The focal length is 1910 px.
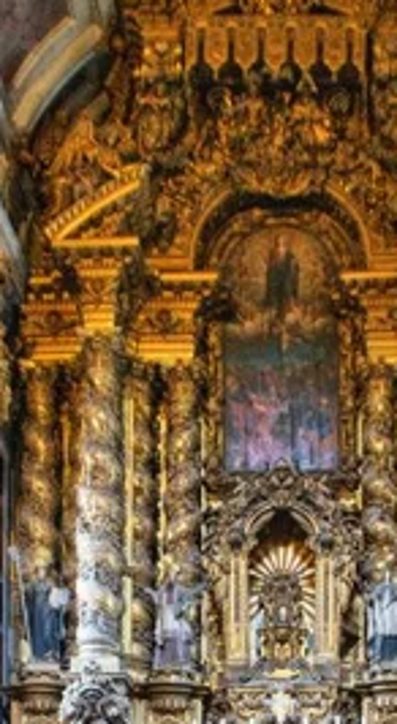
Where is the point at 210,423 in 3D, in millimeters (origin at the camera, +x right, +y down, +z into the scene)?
(174, 874, 27307)

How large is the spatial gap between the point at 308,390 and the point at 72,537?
4.09 m

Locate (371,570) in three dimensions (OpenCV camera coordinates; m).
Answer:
(2.37, 2.86, 26.10)

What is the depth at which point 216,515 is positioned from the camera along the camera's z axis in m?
26.7

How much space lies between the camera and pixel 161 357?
26.8 m

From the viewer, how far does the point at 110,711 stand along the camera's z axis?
24481mm

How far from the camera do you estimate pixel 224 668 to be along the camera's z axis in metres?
26.0

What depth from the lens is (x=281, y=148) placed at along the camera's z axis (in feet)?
89.5

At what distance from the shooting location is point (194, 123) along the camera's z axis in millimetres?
27527

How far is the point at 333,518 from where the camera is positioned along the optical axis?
86.6 feet

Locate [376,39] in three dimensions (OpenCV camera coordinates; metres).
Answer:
(2.47, -4.45, 26.79)

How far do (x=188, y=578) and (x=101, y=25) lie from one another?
7867mm

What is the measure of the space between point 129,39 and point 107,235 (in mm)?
3154

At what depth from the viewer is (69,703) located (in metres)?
24.6

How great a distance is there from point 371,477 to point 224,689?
3561mm

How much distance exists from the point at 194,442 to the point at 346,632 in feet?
11.1

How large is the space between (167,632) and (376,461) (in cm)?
375

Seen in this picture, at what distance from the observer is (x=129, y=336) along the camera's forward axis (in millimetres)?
26692
